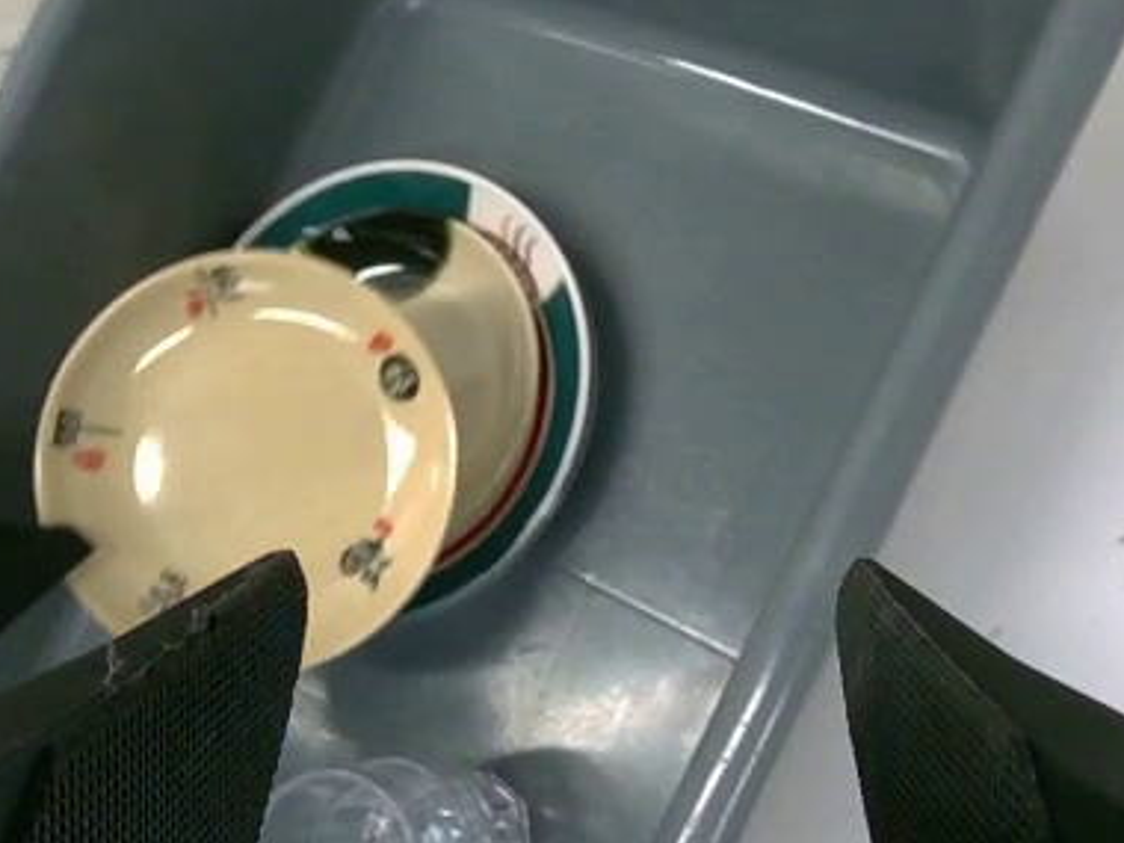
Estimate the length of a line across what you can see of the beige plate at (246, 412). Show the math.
Physical size ≈ 15.2 cm
Edge pixels: (41, 415), (453, 485)
Size in the image = sqrt((453 - 41)^2 + (485 - 415)^2) = 418 px
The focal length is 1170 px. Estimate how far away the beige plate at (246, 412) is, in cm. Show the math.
Depth = focal length * physical size / size in the image = 1170 * 15.2 / 418 = 42.5 cm
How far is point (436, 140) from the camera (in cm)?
53.1
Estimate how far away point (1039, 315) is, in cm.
43.3
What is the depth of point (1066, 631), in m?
0.41
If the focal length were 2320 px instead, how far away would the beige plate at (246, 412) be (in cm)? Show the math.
Depth = focal length * physical size / size in the image = 2320 * 15.2 / 418 = 84.4 cm
